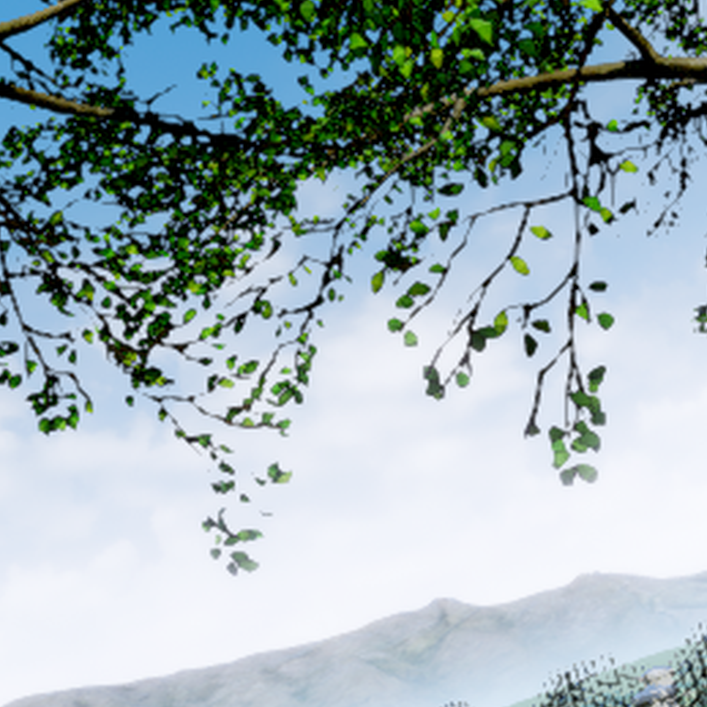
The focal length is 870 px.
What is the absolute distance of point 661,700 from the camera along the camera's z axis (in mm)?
11521

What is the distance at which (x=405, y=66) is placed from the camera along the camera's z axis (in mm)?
6328

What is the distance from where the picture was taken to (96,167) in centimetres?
1372

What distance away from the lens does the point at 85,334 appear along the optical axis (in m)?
13.9

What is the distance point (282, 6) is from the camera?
32.2 feet

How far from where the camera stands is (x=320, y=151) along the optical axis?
12.4m

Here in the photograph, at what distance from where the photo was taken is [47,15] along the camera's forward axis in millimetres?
12040

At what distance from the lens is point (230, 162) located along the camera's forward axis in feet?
45.5

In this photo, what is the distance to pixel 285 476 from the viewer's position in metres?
12.9
